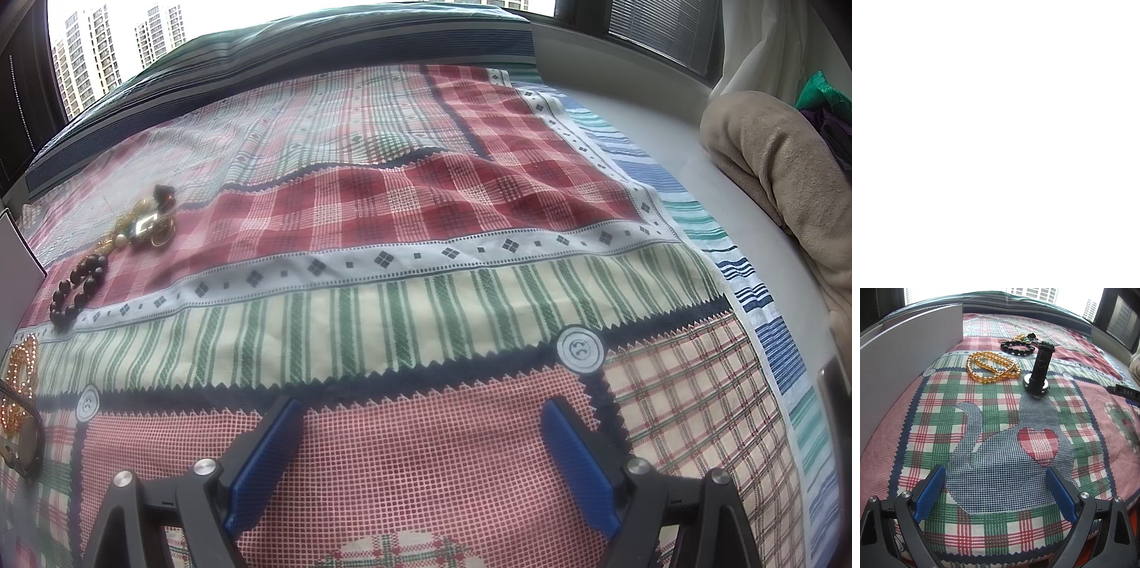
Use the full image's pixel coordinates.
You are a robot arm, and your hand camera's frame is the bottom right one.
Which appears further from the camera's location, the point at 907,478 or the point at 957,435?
the point at 957,435

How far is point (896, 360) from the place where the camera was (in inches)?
4.51

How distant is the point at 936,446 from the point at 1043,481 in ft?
0.345

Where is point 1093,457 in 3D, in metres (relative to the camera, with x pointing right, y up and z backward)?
(0.113, -0.034, -0.128)

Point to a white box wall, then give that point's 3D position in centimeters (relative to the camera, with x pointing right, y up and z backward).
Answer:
[894,367], at (-13.2, 7.8, -11.6)

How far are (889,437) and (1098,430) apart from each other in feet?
0.877

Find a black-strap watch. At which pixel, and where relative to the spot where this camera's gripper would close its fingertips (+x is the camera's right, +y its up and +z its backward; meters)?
(1040, 370), offset (0.055, 0.107, -0.017)

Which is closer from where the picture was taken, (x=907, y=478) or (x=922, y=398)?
(x=907, y=478)

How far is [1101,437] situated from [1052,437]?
0.277 feet

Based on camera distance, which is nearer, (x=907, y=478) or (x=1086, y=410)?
(x=907, y=478)

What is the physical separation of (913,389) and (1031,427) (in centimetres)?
16.6

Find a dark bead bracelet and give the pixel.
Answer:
[1018,348]

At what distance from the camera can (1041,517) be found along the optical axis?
0.090 m

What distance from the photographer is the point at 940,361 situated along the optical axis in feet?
0.645

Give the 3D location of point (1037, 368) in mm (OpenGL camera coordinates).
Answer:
(46, 73, -147)

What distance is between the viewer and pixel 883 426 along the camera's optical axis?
0.118 metres

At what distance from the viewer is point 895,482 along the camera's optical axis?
8.7 cm

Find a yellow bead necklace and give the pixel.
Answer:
(992, 366)

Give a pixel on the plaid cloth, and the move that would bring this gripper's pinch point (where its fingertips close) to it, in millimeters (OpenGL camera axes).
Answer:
(996, 439), offset (2, 27, 1)

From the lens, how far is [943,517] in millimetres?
79

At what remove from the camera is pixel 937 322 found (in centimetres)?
15.1

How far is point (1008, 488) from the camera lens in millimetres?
102
